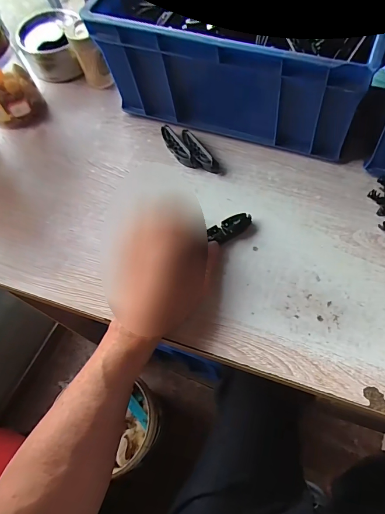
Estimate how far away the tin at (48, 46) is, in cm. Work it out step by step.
Opposite edges: (51, 8), (51, 82)
Actual size ≈ 11.7 cm
Size in the image = 82 - 8 = 74 px
Focal length ≈ 330 px
Distance = focal length × actual size / size in the image = 330 × 11.7 / 74 = 52.2 cm
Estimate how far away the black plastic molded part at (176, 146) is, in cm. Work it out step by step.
Opposite edges: (161, 126), (193, 168)
Actual size ≈ 7.3 cm
Size in the image = √((193 - 161)² + (168 - 126)²) = 53 px
Distance = focal length × actual size / size in the image = 330 × 7.3 / 53 = 45.5 cm
